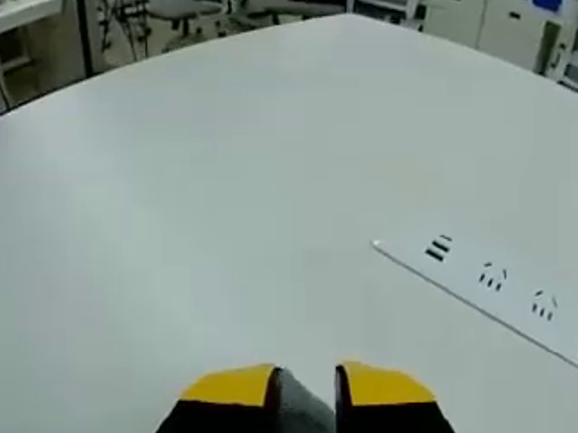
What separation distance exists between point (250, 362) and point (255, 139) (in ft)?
0.71

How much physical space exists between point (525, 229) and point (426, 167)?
0.343ft

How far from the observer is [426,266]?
0.776 ft

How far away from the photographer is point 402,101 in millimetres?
429

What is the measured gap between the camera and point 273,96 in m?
0.42

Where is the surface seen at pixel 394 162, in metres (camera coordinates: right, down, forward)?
(0.093, -0.047, 0.327)

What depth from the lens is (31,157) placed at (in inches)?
12.44

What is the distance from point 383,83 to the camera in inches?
18.53

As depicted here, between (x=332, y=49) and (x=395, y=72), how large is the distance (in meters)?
0.13

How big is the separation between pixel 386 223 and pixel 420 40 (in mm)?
587

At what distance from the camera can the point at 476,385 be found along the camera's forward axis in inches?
6.76

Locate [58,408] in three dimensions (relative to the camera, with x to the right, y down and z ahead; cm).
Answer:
(-11.8, 10.0, 15.1)

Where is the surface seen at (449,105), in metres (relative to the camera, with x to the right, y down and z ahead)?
(0.203, -0.139, 0.434)

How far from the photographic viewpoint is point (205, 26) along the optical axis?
10.407ft

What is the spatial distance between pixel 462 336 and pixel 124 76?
50.7 cm

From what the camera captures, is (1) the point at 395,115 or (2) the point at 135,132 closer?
(2) the point at 135,132

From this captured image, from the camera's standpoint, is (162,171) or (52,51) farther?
(52,51)

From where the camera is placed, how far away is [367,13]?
236.9 centimetres

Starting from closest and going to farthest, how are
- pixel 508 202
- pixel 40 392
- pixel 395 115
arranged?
1. pixel 40 392
2. pixel 508 202
3. pixel 395 115

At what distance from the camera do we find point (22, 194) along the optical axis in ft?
0.90

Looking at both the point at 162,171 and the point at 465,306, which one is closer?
the point at 465,306

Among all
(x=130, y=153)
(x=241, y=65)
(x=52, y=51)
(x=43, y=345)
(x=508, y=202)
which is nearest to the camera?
(x=43, y=345)

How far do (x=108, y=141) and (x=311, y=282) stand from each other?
9.78 inches
